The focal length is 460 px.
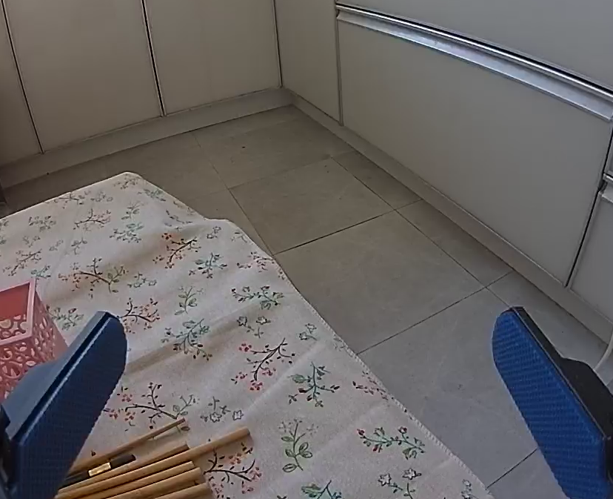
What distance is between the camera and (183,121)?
1358 millimetres

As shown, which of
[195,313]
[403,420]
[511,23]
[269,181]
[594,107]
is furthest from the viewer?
[269,181]

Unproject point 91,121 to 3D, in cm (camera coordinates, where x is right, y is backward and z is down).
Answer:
(-64.5, -121.4, -36.5)

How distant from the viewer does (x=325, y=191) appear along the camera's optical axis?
1082mm

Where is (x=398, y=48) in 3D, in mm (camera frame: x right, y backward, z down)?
(183, -821, -390)

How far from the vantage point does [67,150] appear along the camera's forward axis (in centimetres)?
123.0

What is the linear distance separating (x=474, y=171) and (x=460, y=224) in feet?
0.586

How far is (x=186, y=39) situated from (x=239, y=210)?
57.4 cm

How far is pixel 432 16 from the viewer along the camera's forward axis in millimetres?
698

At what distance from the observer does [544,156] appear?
60.3 centimetres

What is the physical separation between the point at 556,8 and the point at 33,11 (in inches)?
47.93

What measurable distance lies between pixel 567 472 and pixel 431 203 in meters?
0.962

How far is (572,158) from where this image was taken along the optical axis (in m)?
0.553

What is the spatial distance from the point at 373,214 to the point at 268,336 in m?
0.626

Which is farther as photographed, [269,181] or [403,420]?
[269,181]

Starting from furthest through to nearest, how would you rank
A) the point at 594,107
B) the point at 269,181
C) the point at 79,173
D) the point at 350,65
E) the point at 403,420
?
the point at 79,173
the point at 269,181
the point at 350,65
the point at 594,107
the point at 403,420

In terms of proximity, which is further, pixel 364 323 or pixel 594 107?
pixel 364 323

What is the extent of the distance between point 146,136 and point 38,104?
364 millimetres

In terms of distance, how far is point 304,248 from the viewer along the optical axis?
3.041ft

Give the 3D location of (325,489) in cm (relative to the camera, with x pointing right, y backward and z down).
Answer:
(1.3, -29.6, 17.4)

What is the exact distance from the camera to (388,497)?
0.287m

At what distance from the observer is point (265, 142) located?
130.7 cm

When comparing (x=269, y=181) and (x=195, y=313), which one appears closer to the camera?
(x=195, y=313)
